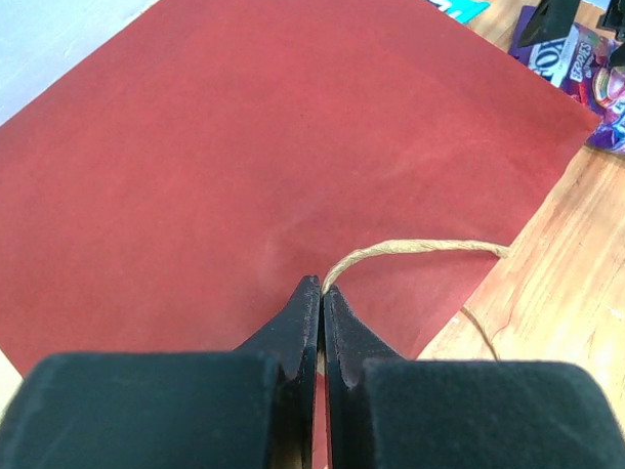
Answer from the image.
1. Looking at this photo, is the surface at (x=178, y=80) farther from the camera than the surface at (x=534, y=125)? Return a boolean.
True
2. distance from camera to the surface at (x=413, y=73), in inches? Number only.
10.4
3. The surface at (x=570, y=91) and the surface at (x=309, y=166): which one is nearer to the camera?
surface at (x=309, y=166)
